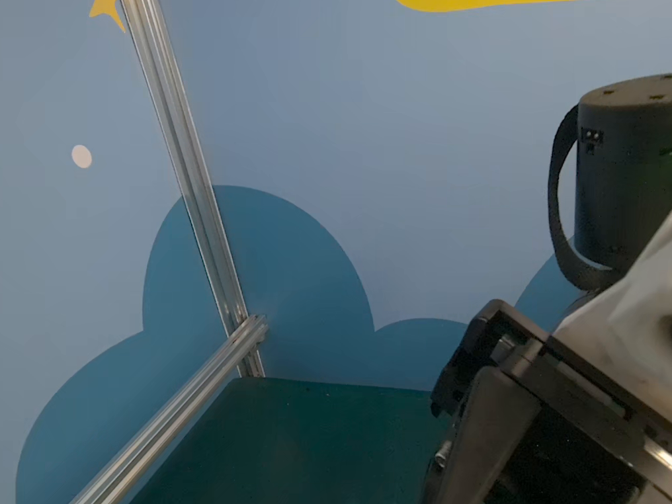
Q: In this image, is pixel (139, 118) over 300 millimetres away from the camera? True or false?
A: True
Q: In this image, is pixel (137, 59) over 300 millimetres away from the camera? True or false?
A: True
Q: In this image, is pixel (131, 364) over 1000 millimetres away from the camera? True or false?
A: False
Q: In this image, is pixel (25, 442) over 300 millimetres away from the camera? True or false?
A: True
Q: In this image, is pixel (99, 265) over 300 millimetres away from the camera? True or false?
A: True
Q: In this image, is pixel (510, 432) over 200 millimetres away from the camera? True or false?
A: False
